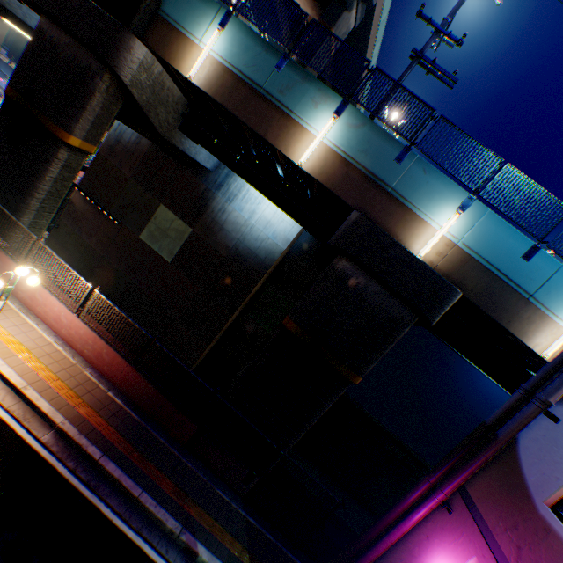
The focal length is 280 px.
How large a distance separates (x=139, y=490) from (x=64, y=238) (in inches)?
842

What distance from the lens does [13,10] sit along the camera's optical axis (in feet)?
54.8

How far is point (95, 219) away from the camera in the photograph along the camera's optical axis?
2112 centimetres

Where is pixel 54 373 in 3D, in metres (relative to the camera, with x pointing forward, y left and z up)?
(8.22, 6.64, -2.68)

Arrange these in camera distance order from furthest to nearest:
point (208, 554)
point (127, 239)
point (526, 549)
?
1. point (127, 239)
2. point (208, 554)
3. point (526, 549)

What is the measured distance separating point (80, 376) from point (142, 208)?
1480 cm

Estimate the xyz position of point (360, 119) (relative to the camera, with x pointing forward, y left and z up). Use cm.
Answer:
(929, -260, 536)

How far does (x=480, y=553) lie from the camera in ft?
14.6

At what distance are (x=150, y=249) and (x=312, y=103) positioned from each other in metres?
15.8

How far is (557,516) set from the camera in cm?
410

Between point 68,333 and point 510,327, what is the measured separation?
1452 centimetres

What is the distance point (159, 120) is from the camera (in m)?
12.6

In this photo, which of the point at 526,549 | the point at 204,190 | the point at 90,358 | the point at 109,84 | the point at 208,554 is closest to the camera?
the point at 526,549

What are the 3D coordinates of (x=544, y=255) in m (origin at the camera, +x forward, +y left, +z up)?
(8.82, -8.23, 0.81)

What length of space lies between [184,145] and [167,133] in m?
1.59

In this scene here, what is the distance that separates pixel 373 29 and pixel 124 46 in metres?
26.6

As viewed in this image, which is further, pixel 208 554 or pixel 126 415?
pixel 126 415

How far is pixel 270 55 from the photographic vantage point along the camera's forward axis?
955 cm

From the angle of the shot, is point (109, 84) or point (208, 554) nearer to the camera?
point (208, 554)

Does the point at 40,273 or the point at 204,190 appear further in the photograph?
the point at 204,190

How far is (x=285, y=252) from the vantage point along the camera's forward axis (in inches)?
795

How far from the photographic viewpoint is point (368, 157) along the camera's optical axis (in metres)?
9.37

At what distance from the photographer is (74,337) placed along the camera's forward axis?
9.23 metres
